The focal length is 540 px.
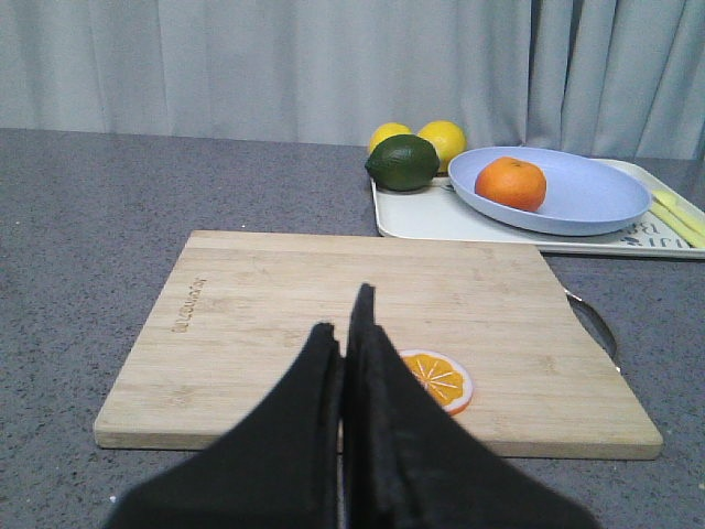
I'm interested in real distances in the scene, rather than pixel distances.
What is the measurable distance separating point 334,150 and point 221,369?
19.39 inches

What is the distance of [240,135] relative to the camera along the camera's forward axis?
2.628 feet

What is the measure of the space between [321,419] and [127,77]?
0.78 m

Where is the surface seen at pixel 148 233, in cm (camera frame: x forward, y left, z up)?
(53.6, 20.3, 0.7)

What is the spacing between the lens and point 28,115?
779 millimetres

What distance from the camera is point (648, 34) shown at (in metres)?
0.75

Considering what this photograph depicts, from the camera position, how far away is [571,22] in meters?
0.75

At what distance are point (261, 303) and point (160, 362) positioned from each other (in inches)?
3.50

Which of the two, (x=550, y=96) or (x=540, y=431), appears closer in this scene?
(x=540, y=431)

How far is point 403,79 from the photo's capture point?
770 millimetres

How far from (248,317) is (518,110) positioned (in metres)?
0.56

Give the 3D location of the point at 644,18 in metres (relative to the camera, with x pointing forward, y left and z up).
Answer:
(0.739, -0.395, 0.301)

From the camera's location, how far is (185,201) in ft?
1.99

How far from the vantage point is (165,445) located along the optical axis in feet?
1.01

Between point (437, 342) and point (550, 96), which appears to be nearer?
point (437, 342)

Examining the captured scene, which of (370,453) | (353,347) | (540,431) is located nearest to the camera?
(370,453)

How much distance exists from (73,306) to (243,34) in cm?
45.5

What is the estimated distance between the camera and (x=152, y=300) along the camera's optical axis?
0.44m

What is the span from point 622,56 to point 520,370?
592mm

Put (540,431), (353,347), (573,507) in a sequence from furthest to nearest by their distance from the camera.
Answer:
1. (540,431)
2. (353,347)
3. (573,507)

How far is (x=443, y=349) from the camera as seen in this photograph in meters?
0.38

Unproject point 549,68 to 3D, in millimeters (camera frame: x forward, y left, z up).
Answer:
(761, -274, 239)
